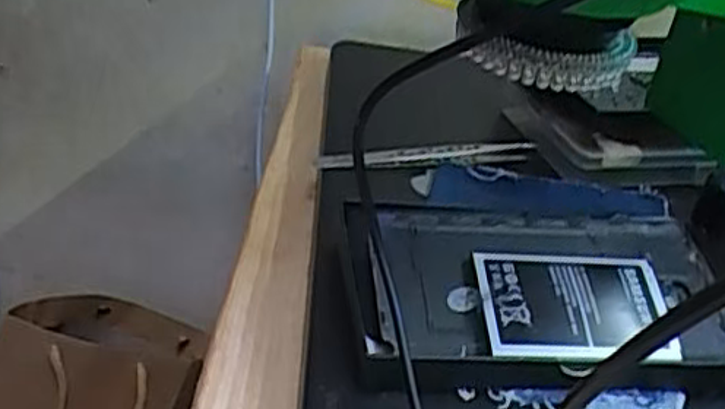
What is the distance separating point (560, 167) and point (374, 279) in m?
0.17

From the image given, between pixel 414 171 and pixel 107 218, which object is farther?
pixel 107 218

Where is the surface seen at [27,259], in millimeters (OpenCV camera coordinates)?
(-343, 56, 926)

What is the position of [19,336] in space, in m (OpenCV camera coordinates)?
(-0.294, 0.113, 0.774)

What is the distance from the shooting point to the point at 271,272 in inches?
17.13

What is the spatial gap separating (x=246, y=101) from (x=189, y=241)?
19.7cm

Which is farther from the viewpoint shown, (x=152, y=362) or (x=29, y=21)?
(x=152, y=362)

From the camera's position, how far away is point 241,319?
1.329 feet

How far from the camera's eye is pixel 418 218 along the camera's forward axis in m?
0.40

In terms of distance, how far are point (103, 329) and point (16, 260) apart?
4.74 inches

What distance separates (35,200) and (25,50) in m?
0.22

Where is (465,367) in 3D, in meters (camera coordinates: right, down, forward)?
(0.039, 0.062, 0.345)

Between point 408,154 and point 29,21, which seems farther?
point 29,21

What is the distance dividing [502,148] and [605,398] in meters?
0.19

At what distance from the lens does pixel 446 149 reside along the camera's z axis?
509mm

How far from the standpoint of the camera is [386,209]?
0.41 m

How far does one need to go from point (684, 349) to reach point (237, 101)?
522mm

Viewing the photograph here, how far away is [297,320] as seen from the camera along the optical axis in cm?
40.0

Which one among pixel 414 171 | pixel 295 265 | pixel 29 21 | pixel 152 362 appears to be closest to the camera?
pixel 295 265

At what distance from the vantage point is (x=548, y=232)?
396 mm

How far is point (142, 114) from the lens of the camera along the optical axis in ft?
2.88

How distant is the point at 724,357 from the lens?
369mm

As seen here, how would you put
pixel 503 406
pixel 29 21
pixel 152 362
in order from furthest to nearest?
pixel 152 362 > pixel 29 21 > pixel 503 406
